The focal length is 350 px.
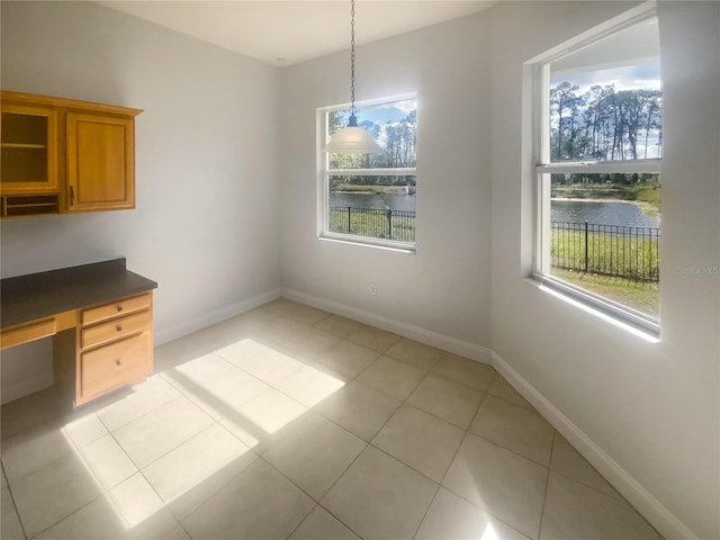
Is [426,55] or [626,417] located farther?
[426,55]

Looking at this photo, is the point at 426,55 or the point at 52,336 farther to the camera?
the point at 426,55

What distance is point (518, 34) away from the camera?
250 centimetres

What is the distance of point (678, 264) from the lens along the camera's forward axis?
4.95 ft

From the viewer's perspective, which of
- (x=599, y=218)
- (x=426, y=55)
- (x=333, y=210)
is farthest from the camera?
(x=333, y=210)

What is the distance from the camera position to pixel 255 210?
14.0ft

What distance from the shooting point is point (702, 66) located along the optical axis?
1.38 metres

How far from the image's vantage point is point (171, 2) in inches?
108

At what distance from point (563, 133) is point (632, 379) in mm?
1579

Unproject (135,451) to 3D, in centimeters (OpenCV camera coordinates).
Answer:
(-135, 109, 209)

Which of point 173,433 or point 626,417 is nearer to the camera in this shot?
point 626,417

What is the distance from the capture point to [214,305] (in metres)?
3.96

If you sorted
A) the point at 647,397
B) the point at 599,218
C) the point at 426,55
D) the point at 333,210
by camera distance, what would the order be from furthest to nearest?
the point at 333,210 → the point at 426,55 → the point at 599,218 → the point at 647,397

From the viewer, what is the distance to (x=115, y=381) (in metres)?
2.52

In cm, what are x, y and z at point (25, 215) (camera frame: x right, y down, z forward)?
(-219, -36, 227)

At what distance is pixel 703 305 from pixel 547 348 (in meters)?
1.05

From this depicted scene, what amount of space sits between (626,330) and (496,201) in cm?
142

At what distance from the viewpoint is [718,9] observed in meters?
1.31

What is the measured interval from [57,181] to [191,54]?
1870 mm

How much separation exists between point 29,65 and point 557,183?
12.5 feet

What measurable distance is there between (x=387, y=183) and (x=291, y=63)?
194 centimetres

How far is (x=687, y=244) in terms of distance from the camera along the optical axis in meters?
1.47

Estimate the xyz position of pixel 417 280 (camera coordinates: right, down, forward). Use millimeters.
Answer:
(588, 108, 3523)
